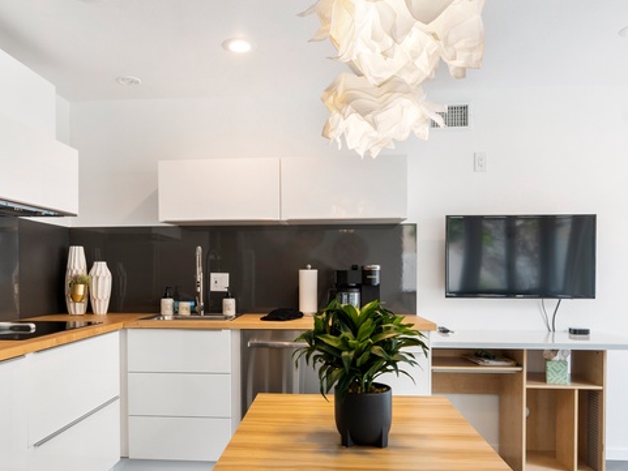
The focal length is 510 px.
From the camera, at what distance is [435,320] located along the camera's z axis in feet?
12.1

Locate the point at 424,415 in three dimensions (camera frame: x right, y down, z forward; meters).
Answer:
(0.37, 0.61, 1.68)

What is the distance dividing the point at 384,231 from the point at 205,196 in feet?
4.29

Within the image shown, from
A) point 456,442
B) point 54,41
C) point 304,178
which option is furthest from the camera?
point 304,178

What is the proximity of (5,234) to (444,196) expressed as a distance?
2.90 metres

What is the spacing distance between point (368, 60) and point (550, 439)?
3216mm

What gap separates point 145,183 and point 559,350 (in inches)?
121

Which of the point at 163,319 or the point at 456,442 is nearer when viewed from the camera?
the point at 456,442

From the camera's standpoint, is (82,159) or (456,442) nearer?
(456,442)

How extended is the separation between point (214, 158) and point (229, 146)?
0.17m

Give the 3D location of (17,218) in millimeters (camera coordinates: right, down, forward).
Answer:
(-1846, -99, 3106)

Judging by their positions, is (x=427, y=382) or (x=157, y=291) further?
(x=157, y=291)

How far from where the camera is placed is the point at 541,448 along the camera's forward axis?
350 centimetres

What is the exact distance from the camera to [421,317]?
363cm

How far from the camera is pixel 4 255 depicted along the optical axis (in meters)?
2.99

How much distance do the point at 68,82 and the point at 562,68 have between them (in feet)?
10.6

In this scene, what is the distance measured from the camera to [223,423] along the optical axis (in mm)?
3011

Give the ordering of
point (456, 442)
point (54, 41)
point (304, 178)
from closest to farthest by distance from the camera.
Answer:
point (456, 442)
point (54, 41)
point (304, 178)

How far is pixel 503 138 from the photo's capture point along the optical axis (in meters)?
3.76

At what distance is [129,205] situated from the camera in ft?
12.5

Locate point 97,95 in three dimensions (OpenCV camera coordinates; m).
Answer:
(-1.59, -1.00, 3.76)

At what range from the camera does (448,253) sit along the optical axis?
11.7 feet

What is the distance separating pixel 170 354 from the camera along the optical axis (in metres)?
3.05
